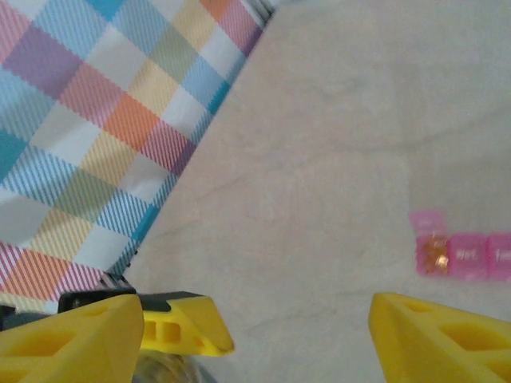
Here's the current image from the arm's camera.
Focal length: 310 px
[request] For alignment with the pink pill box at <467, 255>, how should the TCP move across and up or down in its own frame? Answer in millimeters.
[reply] It's 189 millimeters to the right and 100 millimeters down.
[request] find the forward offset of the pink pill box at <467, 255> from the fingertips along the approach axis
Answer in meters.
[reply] 0.156 meters forward.
